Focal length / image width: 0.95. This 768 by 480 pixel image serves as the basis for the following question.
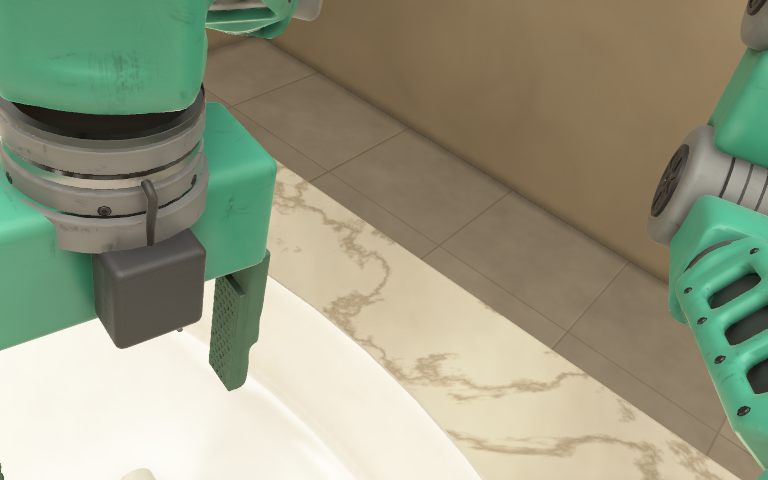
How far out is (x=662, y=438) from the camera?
0.654 m

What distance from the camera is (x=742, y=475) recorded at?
5.899 ft

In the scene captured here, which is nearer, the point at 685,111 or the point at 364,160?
the point at 685,111

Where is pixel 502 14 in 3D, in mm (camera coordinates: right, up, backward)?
(364, 693, -2261)

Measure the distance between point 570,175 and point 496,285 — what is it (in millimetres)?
486

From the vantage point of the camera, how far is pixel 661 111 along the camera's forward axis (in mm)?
2084

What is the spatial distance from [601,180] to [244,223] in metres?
2.151

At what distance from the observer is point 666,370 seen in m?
2.016

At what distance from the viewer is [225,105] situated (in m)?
2.535

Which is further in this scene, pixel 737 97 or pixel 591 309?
pixel 591 309

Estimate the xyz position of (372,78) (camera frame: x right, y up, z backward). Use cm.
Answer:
(-4.2, 59.0, -269.0)

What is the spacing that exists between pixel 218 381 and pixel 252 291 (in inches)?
11.20

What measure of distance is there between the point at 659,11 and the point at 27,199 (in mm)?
2032

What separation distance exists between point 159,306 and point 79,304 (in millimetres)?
30

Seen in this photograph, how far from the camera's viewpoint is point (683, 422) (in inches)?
74.28

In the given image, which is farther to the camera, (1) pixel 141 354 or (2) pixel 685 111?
(2) pixel 685 111

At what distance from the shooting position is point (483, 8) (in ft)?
7.520

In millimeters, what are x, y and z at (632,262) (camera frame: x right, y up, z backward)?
(793, -72, -2348)

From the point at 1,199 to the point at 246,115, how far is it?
7.727 ft

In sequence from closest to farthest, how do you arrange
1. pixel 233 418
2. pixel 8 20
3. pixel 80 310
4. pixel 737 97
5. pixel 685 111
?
pixel 8 20
pixel 80 310
pixel 737 97
pixel 233 418
pixel 685 111

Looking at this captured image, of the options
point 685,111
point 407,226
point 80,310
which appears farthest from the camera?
point 407,226

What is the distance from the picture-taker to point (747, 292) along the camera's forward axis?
1.296 feet

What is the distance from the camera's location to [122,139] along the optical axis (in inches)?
8.59
